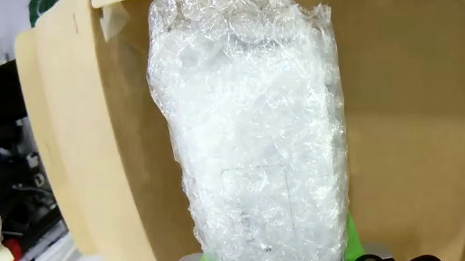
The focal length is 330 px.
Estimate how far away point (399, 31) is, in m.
0.165
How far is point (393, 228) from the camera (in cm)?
21.3
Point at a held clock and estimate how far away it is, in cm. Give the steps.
Location: (251, 148)
Endpoints: (174, 156), (345, 131)
Apparent size = sqrt((345 - 174)**2 + (156 - 131)**2) = 173 px
Real size ~ 5.3 cm
Distance from the camera = focal length * real size / apparent size = 330 * 5.3 / 173 = 10.1 cm
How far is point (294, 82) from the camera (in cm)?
8.7
